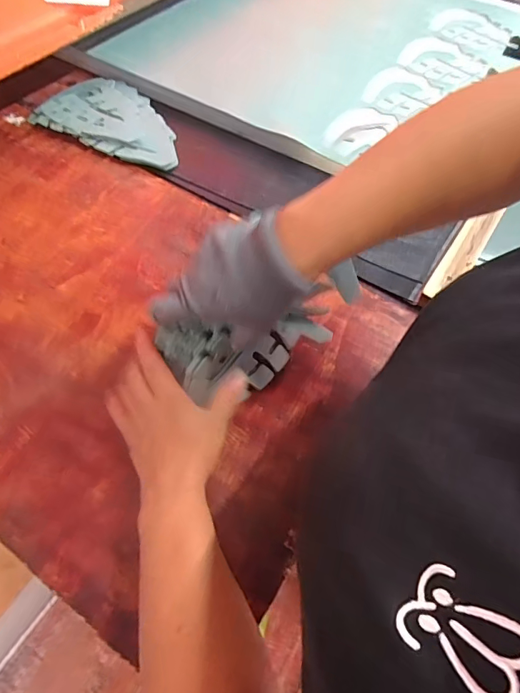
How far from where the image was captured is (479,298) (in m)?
0.224

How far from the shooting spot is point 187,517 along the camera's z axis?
314 mm

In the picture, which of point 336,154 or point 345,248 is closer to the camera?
point 345,248

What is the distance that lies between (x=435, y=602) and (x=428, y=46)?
85.9 centimetres

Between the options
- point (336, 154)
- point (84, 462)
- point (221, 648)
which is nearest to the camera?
point (221, 648)

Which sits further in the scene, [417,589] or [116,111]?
[116,111]

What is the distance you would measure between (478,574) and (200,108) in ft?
2.206

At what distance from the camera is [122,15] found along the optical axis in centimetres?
66.4

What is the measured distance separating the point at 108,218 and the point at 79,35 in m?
0.312

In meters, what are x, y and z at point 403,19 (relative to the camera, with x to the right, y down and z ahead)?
(0.257, -0.582, 0.767)

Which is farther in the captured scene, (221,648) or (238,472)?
(238,472)

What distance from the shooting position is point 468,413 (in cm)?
18.3

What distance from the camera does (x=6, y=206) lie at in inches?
21.66

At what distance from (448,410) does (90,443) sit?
12.62 inches

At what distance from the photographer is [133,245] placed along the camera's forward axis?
521mm

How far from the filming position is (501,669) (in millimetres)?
126

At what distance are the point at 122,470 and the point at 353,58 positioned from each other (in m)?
0.797

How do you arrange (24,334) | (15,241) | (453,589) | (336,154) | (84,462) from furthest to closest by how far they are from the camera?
1. (336,154)
2. (15,241)
3. (24,334)
4. (84,462)
5. (453,589)

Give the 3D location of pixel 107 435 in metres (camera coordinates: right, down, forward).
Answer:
(-0.141, 0.083, 0.399)

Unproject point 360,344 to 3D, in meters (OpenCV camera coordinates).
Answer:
(0.108, -0.002, 0.463)

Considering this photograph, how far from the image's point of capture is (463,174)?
0.283 metres

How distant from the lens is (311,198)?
0.962 feet
